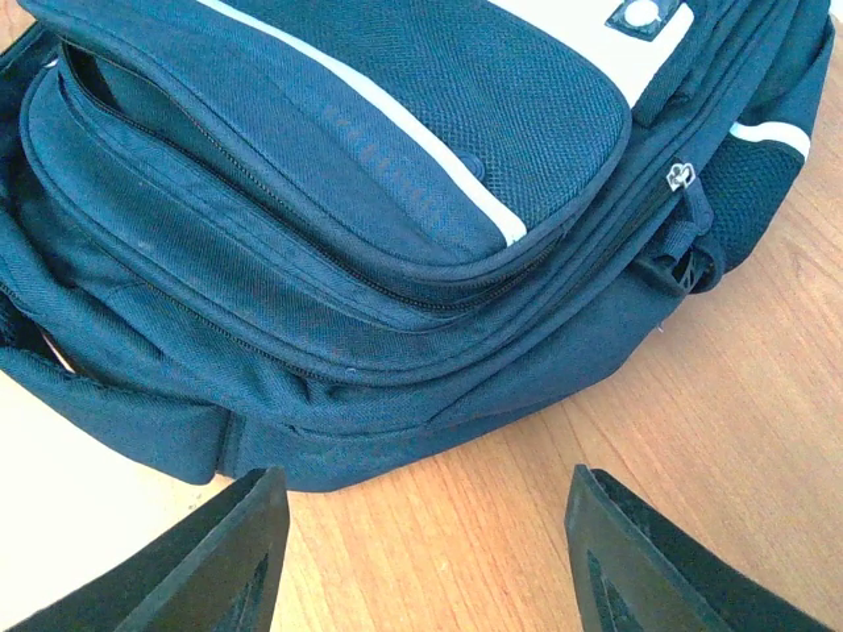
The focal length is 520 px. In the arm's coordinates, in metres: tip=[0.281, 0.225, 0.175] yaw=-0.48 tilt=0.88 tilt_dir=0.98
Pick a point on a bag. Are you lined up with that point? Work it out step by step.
Bag: pixel (323, 240)
Where the gripper would land if it went straight down: (385, 525)
Gap right in the image ≈ -0.030 m
Gap up in the image ≈ 0.084 m
Image right, in the arm's axes = (cos(yaw), sin(yaw)) = (cos(-0.48), sin(-0.48)) = (0.887, -0.462)
Image up, in the arm's axes = (-sin(yaw), cos(yaw)) = (0.462, 0.887)
Move = gap right × image right + gap up × image up = -0.030 × (0.887, -0.462) + 0.084 × (0.462, 0.887) = (0.012, 0.088) m
Target = tip + move = (0.281, 0.225) + (0.012, 0.088) = (0.293, 0.313) m
Length of the move = √(0.012² + 0.088²) = 0.089 m
Lined up (within 0.02 m)? 0.089 ≥ 0.02, so no
